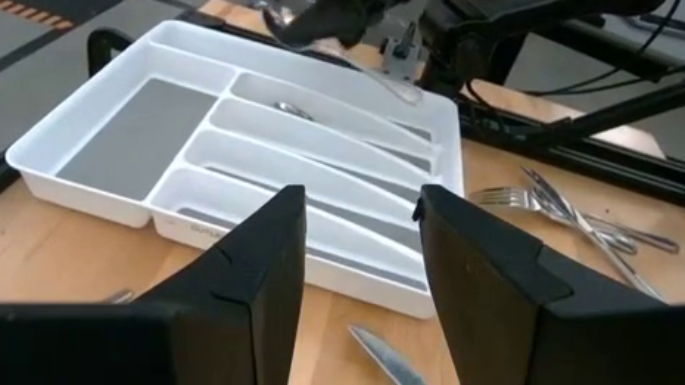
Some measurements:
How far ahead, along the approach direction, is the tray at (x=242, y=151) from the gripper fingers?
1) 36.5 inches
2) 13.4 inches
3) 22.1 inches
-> 2
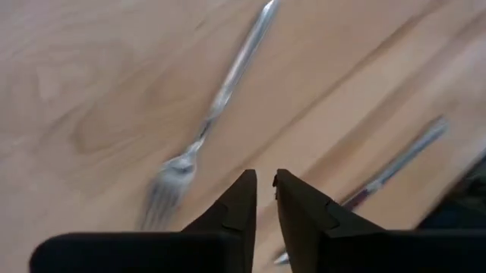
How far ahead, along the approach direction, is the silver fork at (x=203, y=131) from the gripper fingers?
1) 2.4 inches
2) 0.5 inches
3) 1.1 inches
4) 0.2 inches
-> 1
